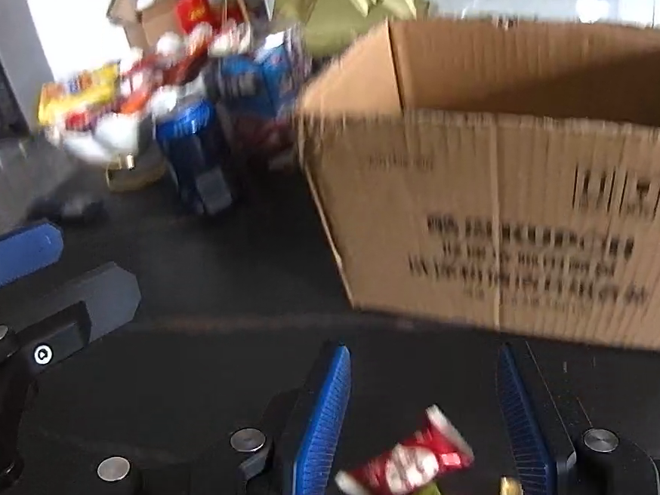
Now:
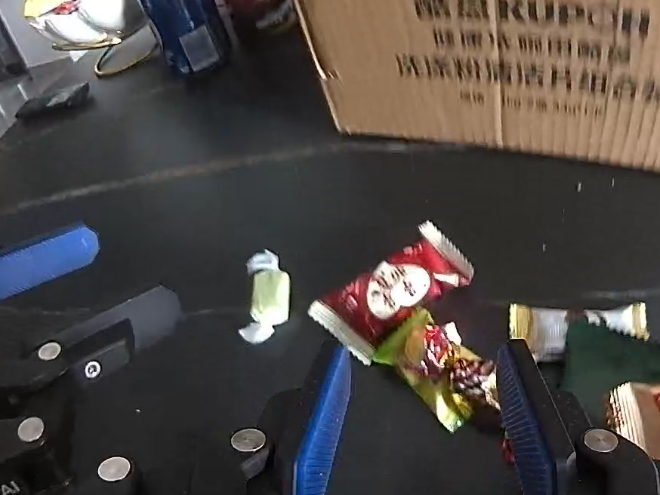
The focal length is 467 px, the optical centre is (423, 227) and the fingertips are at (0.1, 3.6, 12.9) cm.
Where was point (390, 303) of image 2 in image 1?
[405, 483]
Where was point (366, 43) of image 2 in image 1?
[381, 243]
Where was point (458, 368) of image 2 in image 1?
out of view
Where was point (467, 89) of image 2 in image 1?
[470, 288]
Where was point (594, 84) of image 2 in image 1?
[582, 290]
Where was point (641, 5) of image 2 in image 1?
[628, 234]
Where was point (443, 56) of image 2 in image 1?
[450, 263]
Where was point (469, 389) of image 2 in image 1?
out of view
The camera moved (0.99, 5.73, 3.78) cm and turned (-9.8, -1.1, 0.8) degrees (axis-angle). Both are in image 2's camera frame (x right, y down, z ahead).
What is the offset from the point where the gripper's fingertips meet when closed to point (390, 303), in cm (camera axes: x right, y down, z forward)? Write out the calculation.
Same point in image 1: (405, 483)
Lens distortion: too large to triangulate
Depth by eye ≈ 18.4 cm
Right of the camera = (x − centre x) × depth ÷ focal length = (390 − 423) × 18.4 ÷ 467 = -1.3 cm
Down from the camera = (y − centre y) × depth ÷ focal length = (303 − 227) × 18.4 ÷ 467 = 3.0 cm
Offset = (right, down, depth) − fingertips = (-1.3, 3.0, 18.4) − (0.1, 3.6, 12.9) = (-1.4, -0.6, 5.5) cm
Between the fingers? no
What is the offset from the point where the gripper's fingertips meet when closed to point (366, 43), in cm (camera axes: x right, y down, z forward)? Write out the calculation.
Same point in image 1: (381, 243)
Lens distortion: too large to triangulate
Depth by eye ≈ 21.8 cm
Right of the camera ≈ -2.8 cm
Down from the camera ≈ -9.2 cm
Offset = (right, down, depth) − fingertips = (-2.8, -9.2, 21.8) − (0.1, 3.6, 12.9) = (-2.9, -12.8, 8.9) cm
Between the fingers? no
